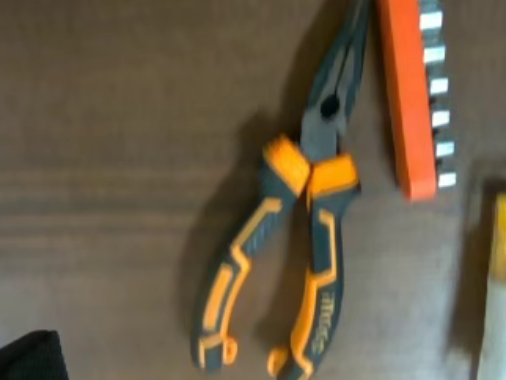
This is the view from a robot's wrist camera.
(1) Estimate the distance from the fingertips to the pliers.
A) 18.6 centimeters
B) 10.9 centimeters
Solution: B) 10.9 centimeters
